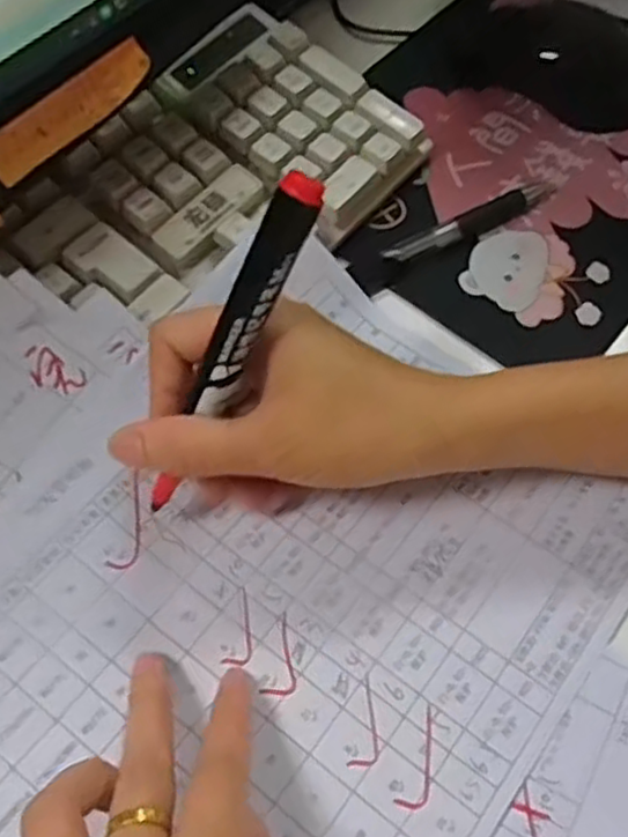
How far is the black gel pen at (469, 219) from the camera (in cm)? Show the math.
Edge pixels: (388, 261), (552, 185)
Real size across the view ≈ 8.9 cm
Apparent size = √((552 - 388)² + (261 - 185)²) = 181 px
Focal length ≈ 780 px
Distance = focal length · real size / apparent size = 780 · 8.9 / 181 = 38.4 cm
